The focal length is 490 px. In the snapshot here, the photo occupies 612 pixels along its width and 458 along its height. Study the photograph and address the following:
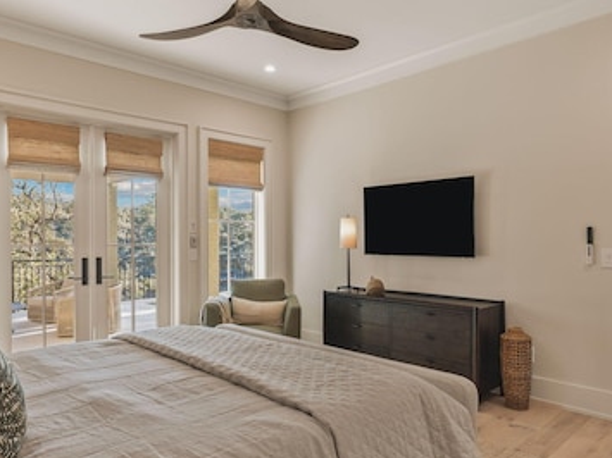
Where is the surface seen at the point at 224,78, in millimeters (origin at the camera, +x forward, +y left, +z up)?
(4878, 781, 1464)

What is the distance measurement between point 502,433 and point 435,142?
2.35 m

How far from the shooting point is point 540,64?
11.5 feet

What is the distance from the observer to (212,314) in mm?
4165

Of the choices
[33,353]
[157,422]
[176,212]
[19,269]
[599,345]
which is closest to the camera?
[157,422]

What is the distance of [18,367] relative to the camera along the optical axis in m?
2.12

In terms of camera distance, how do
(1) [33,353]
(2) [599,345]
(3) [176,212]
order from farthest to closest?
(3) [176,212]
(2) [599,345]
(1) [33,353]

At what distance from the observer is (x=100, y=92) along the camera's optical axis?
164 inches

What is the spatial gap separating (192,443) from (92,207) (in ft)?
11.1

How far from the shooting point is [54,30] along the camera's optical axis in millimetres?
3822

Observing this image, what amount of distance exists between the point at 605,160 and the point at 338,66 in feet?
7.80

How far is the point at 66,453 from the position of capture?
1300mm

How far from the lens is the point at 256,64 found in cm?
453

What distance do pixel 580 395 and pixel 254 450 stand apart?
287cm

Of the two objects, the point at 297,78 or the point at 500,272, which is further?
the point at 297,78

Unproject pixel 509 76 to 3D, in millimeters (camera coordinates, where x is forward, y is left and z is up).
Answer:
(3686, -1537, 1145)

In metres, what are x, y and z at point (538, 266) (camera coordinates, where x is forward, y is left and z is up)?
(3.51, -1.70, -0.27)

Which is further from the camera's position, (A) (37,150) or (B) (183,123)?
(B) (183,123)

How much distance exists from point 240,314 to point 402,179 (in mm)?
1881

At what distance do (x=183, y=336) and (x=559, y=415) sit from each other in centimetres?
253

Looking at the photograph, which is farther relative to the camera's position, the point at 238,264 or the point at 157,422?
the point at 238,264

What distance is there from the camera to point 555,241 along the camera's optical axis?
3.42 metres

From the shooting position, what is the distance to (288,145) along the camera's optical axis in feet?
18.4
